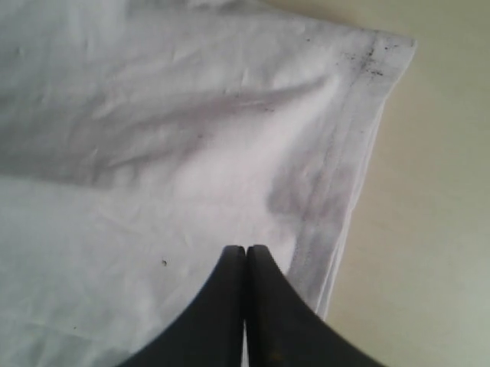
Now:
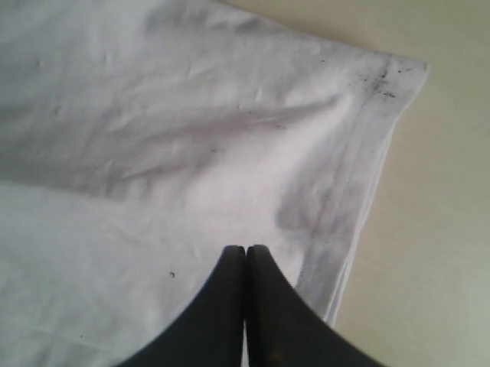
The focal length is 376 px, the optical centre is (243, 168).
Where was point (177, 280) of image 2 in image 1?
[169, 268]
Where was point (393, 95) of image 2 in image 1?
[381, 74]
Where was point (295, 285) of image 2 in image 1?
[288, 270]
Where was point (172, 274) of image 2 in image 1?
[164, 262]
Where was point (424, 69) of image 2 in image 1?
[411, 45]
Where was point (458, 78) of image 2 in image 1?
[446, 54]
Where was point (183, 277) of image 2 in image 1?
[175, 265]
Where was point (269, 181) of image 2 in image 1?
[258, 165]
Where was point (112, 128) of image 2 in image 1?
[96, 116]
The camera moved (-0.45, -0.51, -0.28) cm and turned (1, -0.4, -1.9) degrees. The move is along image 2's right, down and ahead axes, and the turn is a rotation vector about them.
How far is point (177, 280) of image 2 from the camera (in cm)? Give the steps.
Match in image 1: (169, 268)
Lens distortion: small
Corrected for the turn = (169, 268) rotated by (-1, 0.4, 1.9) degrees = (168, 272)
Shift in x = 168 − 177 = -9 px, too small to triangulate
Estimated depth ≈ 21.2 cm
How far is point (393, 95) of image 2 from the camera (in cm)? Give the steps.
Match in image 1: (381, 74)
Lens distortion: small
Corrected for the turn = (381, 74) rotated by (-1, 0.4, 1.9) degrees = (386, 85)
Shift in y = 85 − 95 = -10 px
Pixels from centre = 85 − 168 = -83 px
Depth = (focal length × move down − pixels from centre × move ahead) / shift = (376 × (-0.51) − (-83) × (-0.28)) / (-10) = (-191.76 − 23.24) / (-10) = -215 / (-10) = 21.5 cm
